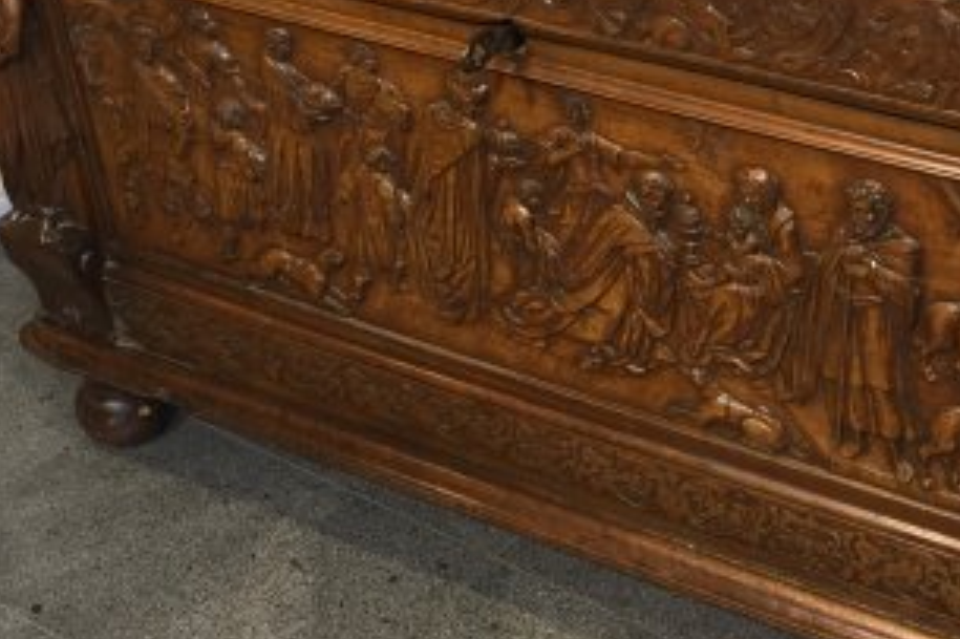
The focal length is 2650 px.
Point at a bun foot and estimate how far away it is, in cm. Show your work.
Pixel: (118, 413)
Edges: (77, 404), (165, 426)
Apparent size = √((165 - 77)² + (426 - 404)²) = 91 px
Physical size ≈ 11.5 cm
Distance = focal length × physical size / apparent size = 2650 × 11.5 / 91 = 334.9 cm
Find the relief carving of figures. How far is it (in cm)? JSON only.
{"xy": [618, 247], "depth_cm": 276.9}
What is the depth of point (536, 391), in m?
2.95
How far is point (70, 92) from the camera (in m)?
3.10
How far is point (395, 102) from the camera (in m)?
2.84
